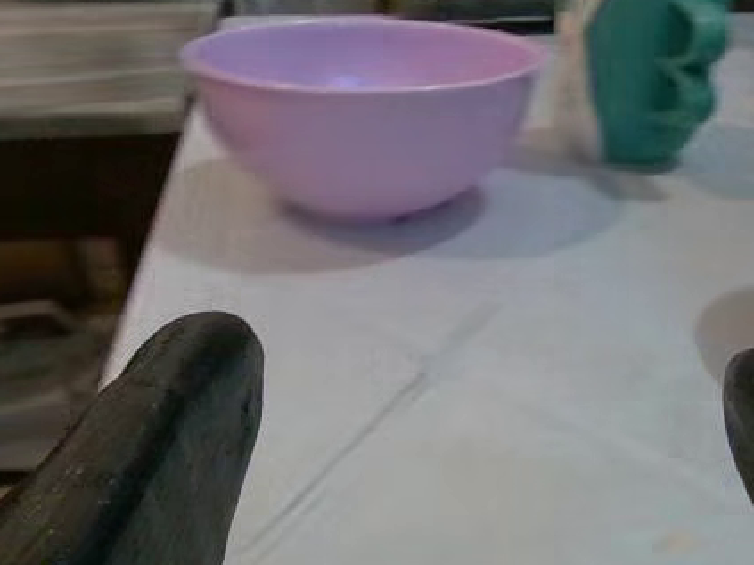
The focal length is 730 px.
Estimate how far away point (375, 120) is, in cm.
23.5
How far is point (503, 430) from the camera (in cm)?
18.8
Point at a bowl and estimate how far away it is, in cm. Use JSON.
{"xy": [366, 118], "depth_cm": 23.5}
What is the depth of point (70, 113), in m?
0.421
